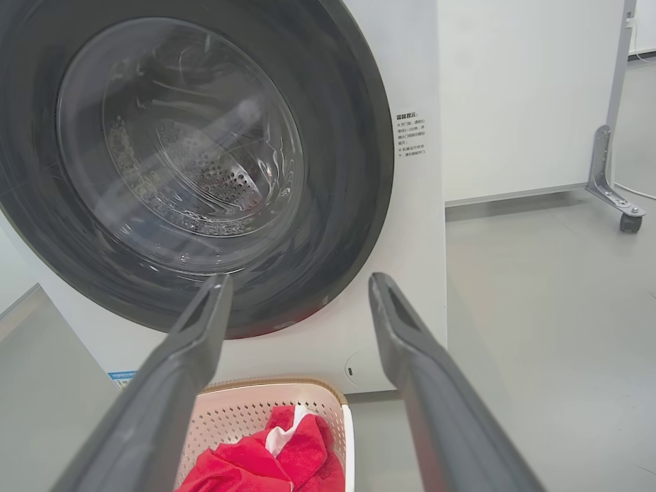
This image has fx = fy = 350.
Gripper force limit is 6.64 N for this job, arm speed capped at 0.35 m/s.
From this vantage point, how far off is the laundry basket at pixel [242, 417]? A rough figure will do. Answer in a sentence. The laundry basket at pixel [242, 417] is at a depth of 0.52 metres.
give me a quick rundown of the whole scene A front-loading washer with a dark-rimmed round door fills much of the view, and a pale perforated basket holding red and white fabric sits below it. Two grey gripper fingers reach in from the bottom. On the right there's a white panel on a wheeled stand over a smooth grey floor.
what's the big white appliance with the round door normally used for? Washing clothes
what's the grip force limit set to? 6.64 N
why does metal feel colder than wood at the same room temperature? Metal conducts heat away from your skin faster than wood does.
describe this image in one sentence A robot gripper is in front of a white front-loading washing machine, with a basket of red cloth on the floor below it.
